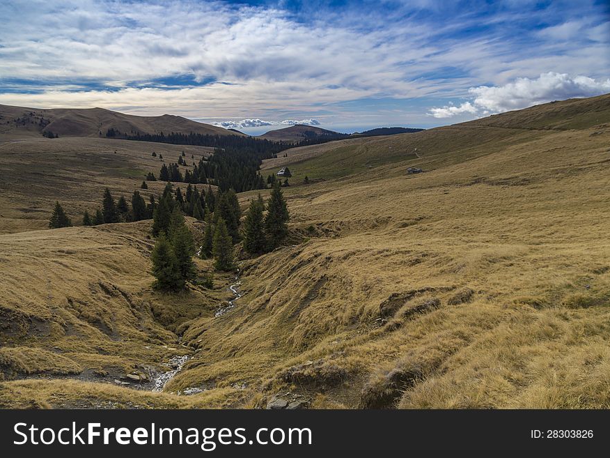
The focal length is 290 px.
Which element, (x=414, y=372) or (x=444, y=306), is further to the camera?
(x=444, y=306)

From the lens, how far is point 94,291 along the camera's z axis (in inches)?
1286

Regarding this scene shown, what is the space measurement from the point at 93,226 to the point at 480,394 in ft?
241

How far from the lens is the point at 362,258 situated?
98.4 feet

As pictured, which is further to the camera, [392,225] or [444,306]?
[392,225]

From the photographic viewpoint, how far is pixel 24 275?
29.9 m

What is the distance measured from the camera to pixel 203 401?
14.4 metres

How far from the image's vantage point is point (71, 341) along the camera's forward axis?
79.2ft

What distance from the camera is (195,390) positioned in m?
18.6

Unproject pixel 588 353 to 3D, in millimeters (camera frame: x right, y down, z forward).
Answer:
(8782, 3850, 9138)

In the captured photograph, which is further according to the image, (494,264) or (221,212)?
(221,212)

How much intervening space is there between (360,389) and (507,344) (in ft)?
19.3

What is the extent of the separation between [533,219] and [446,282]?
86.3ft

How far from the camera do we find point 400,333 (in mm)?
15481

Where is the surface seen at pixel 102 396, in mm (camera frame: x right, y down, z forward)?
(-9869, 8134, 14325)

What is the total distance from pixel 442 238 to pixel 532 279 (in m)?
18.1

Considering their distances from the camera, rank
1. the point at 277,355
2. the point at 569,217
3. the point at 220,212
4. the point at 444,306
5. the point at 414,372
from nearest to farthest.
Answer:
1. the point at 414,372
2. the point at 444,306
3. the point at 277,355
4. the point at 569,217
5. the point at 220,212

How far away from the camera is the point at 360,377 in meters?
12.6

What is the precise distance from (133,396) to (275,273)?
2637 cm

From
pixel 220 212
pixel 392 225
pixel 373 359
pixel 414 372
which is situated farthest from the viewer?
pixel 220 212

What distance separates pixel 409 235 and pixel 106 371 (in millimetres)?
35319

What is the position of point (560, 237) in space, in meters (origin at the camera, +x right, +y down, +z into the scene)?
(24.05, 0.80, 27.76)

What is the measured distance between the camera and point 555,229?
1226 inches
